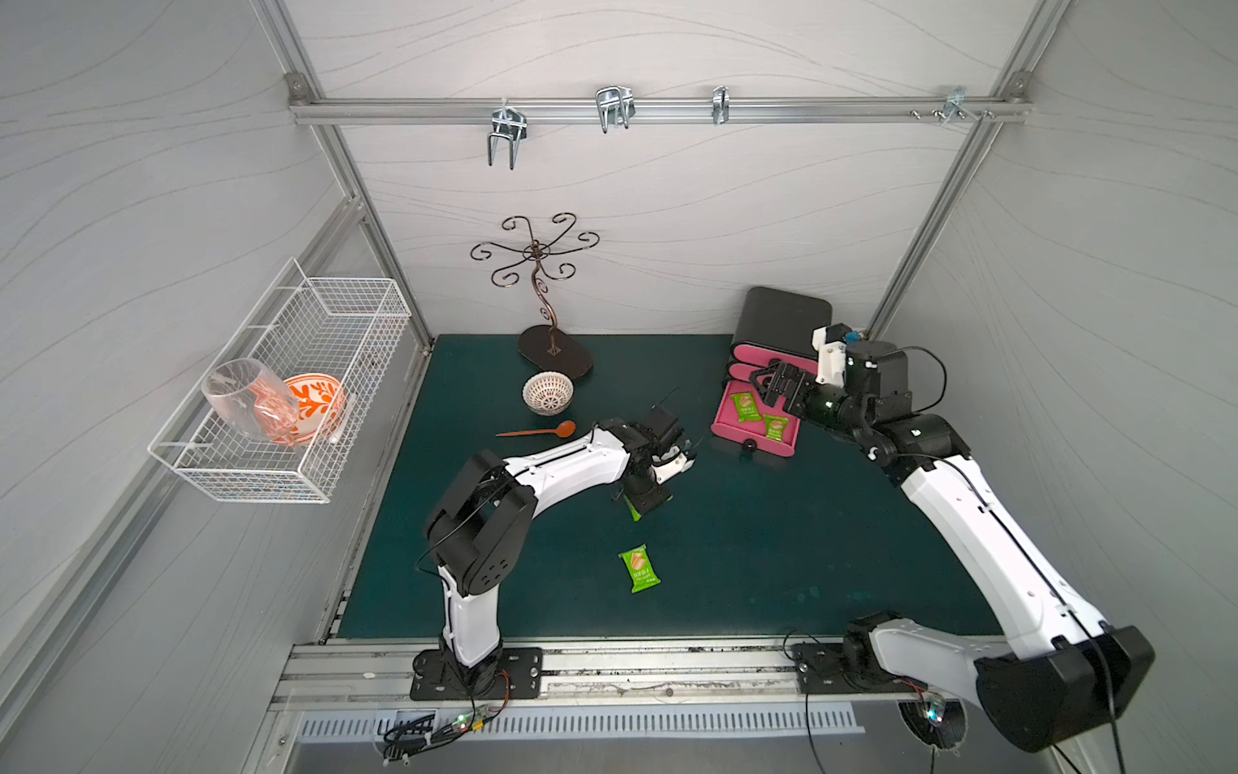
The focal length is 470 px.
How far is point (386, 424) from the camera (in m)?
1.12
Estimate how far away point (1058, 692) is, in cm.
37.8
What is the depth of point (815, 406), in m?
0.65
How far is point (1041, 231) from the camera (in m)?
0.79
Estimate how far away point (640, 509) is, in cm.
80.4
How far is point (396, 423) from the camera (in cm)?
112.9
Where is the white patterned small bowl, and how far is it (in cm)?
(547, 394), 110.4 cm
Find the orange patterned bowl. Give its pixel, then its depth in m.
(320, 400), 0.686 m
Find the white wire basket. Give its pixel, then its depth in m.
(278, 415), 0.558 m
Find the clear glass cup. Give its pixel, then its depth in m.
(265, 411), 0.559 m
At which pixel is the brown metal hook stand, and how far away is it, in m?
(553, 349), 1.191 m
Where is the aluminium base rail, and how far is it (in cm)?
(338, 678), 75.7 cm
